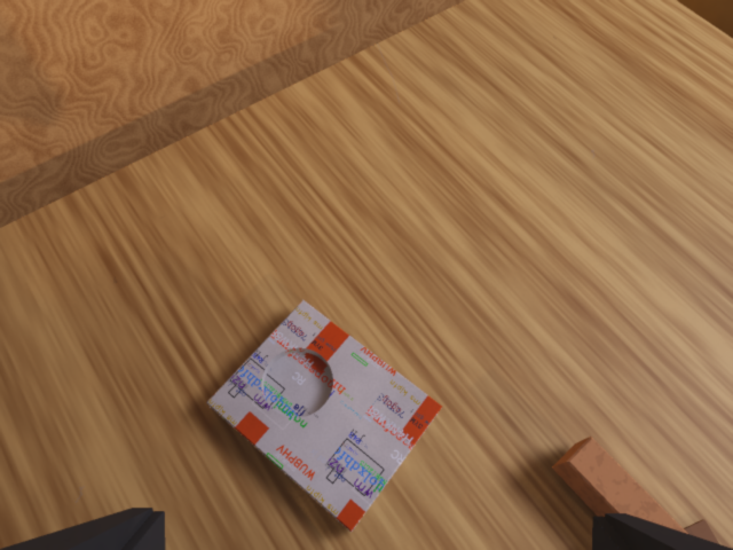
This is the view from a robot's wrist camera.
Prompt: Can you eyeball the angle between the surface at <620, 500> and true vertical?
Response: 90°

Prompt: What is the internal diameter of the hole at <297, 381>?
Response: 0.032 meters

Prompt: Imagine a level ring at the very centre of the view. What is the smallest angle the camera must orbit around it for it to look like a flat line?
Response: 63°

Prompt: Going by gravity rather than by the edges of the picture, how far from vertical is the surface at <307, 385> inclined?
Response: 90°

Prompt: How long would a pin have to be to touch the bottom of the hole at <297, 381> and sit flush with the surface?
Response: 0.006 meters

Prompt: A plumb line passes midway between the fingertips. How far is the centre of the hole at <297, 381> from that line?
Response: 0.072 meters

